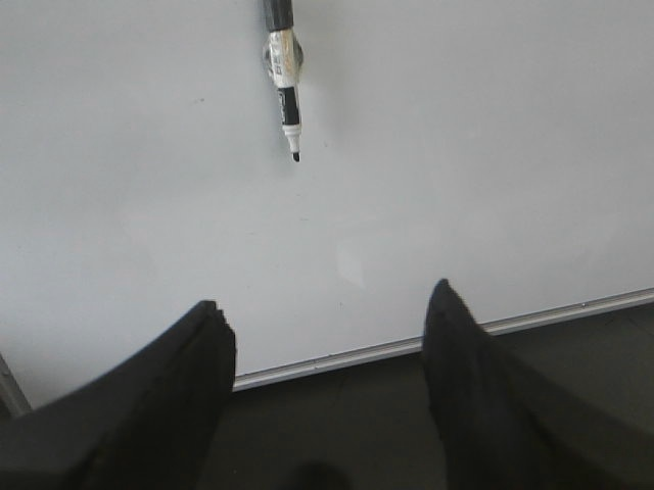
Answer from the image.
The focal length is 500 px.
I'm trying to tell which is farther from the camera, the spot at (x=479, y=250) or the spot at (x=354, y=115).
the spot at (x=479, y=250)
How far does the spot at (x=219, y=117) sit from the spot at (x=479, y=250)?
26.5 centimeters
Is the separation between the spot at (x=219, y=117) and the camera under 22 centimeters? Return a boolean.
false
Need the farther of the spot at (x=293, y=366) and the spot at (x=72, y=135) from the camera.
the spot at (x=293, y=366)
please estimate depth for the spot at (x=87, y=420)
7.0 centimeters
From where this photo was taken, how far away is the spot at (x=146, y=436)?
7.6 centimeters
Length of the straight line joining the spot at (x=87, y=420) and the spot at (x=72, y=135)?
36.1 centimeters
